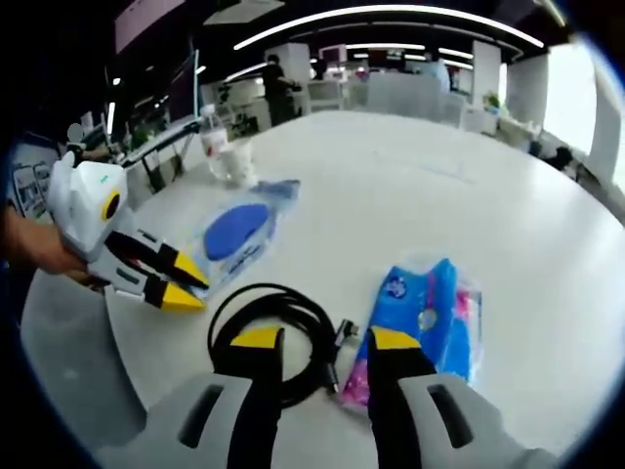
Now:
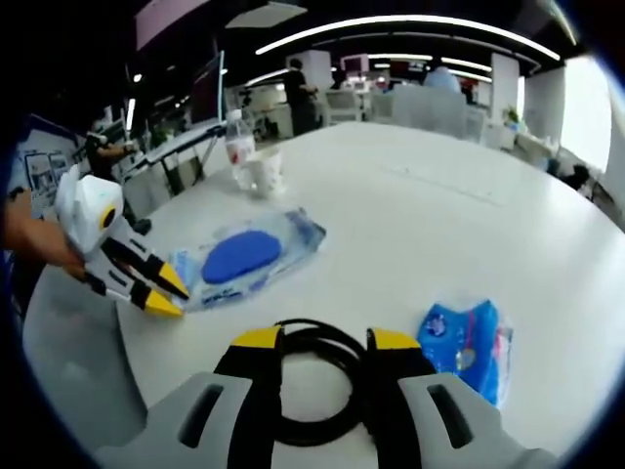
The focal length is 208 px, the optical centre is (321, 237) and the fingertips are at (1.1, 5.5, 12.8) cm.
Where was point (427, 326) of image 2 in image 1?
[386, 288]
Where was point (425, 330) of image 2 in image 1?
[384, 292]
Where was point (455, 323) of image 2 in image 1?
[415, 285]
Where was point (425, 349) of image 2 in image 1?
[387, 311]
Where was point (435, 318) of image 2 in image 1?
[394, 280]
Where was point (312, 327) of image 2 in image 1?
[281, 293]
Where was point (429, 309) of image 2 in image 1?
[388, 271]
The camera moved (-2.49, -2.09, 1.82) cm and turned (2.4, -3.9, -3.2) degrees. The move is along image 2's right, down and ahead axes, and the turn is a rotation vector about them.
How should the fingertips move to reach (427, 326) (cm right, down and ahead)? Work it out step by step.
Match in image 1: (386, 288)
Lens distortion: too large to triangulate
Depth by eye ≈ 15.4 cm
Right of the camera ≈ 9.4 cm
Down from the camera ≈ 7.9 cm
From the fingertips = (right, down, depth) − fingertips = (9.4, 7.9, 15.4) − (1.1, 5.5, 12.8) = (8.3, 2.4, 2.6) cm
Between the fingers? no
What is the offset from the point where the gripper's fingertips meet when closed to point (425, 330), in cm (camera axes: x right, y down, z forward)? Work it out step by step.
Match in image 1: (384, 292)
Lens distortion: too large to triangulate
Depth by eye ≈ 15.2 cm
Right of the camera ≈ 9.1 cm
Down from the camera ≈ 8.1 cm
From the fingertips = (right, down, depth) − fingertips = (9.1, 8.1, 15.2) − (1.1, 5.5, 12.8) = (8.0, 2.6, 2.4) cm
Between the fingers? no
